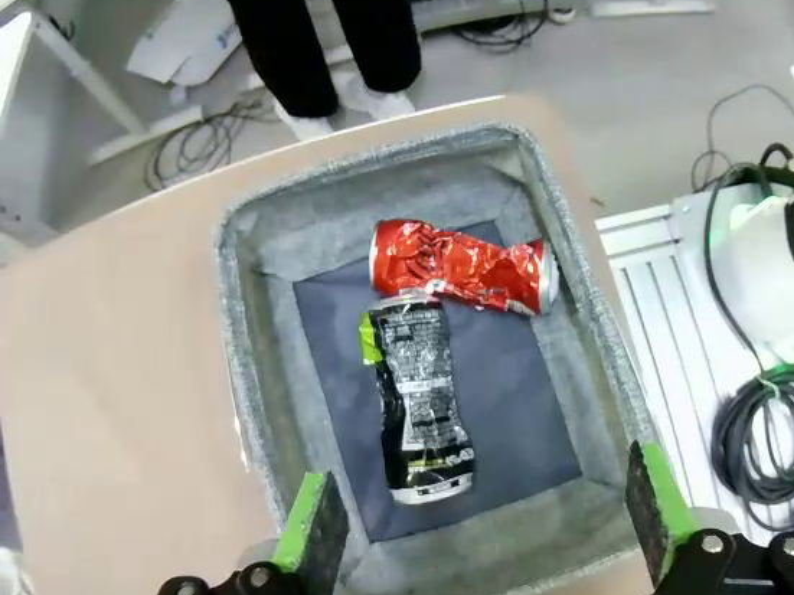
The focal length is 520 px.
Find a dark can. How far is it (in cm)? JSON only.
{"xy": [415, 399], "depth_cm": 33.2}
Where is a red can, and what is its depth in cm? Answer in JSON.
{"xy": [461, 264], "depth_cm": 35.3}
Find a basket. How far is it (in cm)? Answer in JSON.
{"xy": [247, 326], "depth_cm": 31.9}
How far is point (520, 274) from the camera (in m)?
0.34
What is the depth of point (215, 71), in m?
1.40
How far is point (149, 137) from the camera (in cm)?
136.2
